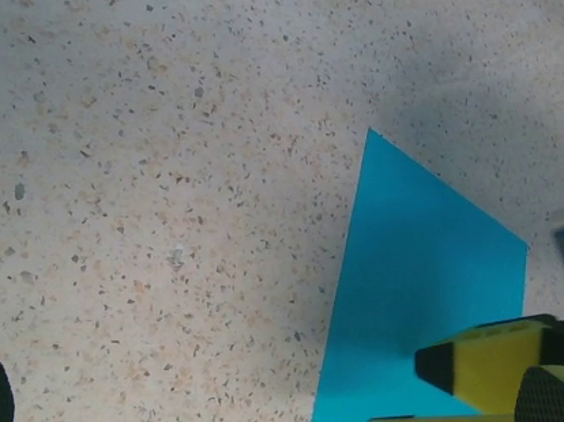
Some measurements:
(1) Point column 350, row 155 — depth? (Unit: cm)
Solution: The depth is 28.3 centimeters.
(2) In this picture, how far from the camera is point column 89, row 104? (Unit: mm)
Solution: Roughly 190 millimeters.
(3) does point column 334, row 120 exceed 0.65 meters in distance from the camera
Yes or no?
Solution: no
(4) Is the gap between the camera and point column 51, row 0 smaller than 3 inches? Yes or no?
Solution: no
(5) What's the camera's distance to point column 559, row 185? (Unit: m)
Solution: It's 0.458 meters away.
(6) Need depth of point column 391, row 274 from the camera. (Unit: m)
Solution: Maybe 0.297 meters.
